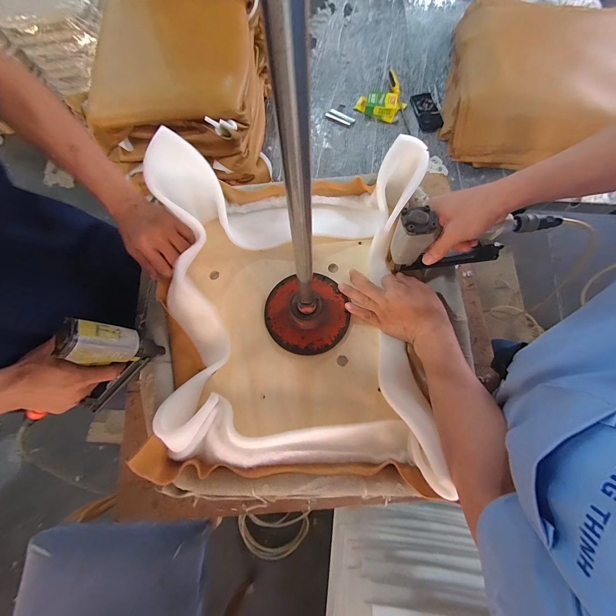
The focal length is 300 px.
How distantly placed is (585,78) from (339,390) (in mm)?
1245

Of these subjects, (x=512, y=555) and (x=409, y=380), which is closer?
(x=512, y=555)

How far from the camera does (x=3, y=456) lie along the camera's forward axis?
1.54 meters

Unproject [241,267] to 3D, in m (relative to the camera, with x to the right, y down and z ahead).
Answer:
(-0.124, -0.076, 0.558)

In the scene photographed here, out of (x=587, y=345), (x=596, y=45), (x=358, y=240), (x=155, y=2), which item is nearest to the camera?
(x=587, y=345)

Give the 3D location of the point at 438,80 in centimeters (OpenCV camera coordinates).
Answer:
(51.0, -89.3, 114.0)

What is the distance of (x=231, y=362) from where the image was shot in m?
0.49

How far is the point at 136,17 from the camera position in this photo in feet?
2.57

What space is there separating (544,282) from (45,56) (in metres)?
2.97

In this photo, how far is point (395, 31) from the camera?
121.5 cm

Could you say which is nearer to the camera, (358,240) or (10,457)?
(358,240)

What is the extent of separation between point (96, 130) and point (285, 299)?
2.425ft

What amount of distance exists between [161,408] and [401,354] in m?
0.36

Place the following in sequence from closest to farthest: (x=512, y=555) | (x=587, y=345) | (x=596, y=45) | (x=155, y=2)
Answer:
(x=512, y=555), (x=587, y=345), (x=155, y=2), (x=596, y=45)

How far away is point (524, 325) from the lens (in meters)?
1.32

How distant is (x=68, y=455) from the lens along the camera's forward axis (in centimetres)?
147.6

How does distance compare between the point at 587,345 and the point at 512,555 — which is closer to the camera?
the point at 512,555

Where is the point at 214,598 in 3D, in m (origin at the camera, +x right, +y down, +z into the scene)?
(-0.351, 1.091, 1.154)

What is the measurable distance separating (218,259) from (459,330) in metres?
0.45

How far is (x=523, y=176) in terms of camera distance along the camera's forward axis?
1.168ft

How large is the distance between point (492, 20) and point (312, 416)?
1.42m

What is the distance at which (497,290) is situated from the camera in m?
1.40

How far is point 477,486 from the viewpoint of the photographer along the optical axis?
0.997 ft
